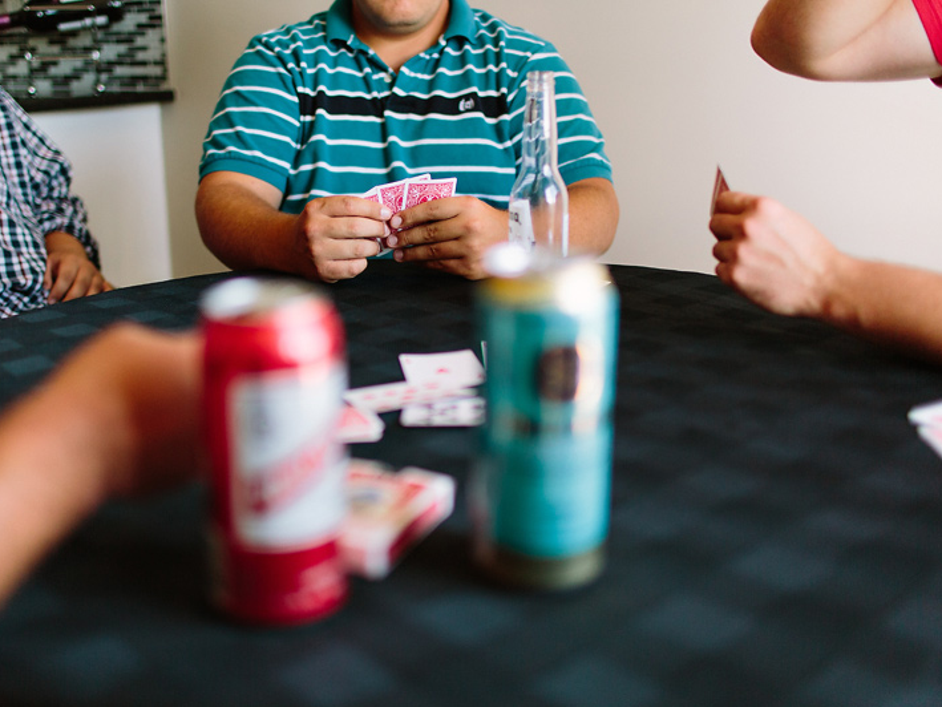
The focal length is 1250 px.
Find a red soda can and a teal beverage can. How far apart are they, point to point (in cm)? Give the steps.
Red soda can: at (273, 448), depth ~ 57.3 cm
Teal beverage can: at (546, 419), depth ~ 59.8 cm
Gap in the image plane ~ 12.9 cm
Depth gap = 59.8 - 57.3 = 2.5 cm
Total distance = sqrt(gap in the image plane**2 + depth gap**2) = sqrt(12.9**2 + 2.5**2) = 13.1 cm
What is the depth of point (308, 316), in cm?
57.1
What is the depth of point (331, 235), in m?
1.169
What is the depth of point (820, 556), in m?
0.668
